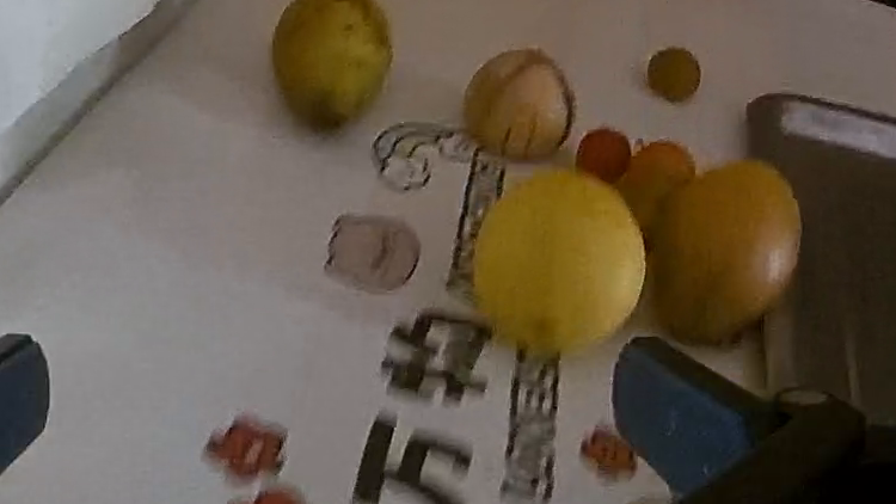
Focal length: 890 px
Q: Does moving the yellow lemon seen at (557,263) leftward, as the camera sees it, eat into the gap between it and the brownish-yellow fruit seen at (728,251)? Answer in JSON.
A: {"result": "no"}
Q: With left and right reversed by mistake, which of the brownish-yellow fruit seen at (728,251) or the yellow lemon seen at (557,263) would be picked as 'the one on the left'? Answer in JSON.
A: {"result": "the brownish-yellow fruit"}
